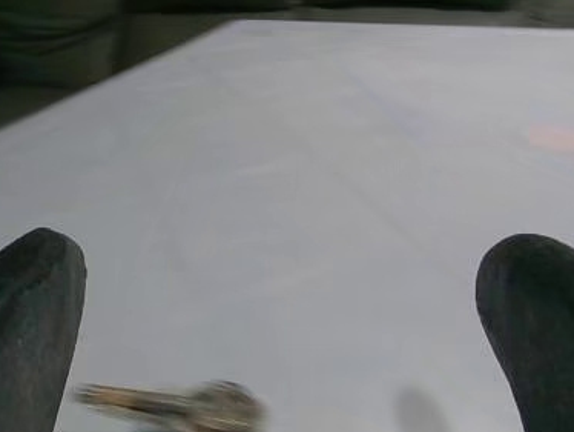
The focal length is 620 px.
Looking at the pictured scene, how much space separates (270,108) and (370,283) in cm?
26.4

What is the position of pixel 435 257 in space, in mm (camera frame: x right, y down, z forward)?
(66, 19, 285)

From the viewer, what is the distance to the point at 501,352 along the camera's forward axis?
0.10 metres

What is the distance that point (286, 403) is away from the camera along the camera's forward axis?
201 mm

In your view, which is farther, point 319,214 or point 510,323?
point 319,214

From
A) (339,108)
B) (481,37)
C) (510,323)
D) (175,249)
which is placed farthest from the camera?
(481,37)

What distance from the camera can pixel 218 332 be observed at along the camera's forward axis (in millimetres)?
234

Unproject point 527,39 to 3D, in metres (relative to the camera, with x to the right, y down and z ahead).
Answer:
(0.289, -0.213, 0.777)

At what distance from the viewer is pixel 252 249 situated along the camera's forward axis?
0.29 m

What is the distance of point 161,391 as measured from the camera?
0.670ft

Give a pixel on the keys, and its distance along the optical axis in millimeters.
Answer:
(191, 408), 181 millimeters

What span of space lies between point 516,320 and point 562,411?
0.02 meters

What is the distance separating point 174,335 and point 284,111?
289 millimetres

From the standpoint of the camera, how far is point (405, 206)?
0.33 metres

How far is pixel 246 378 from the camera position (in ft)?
0.69

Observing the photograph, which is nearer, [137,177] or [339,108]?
[137,177]

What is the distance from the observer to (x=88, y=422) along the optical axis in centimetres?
19.1

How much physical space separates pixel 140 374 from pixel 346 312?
84 millimetres
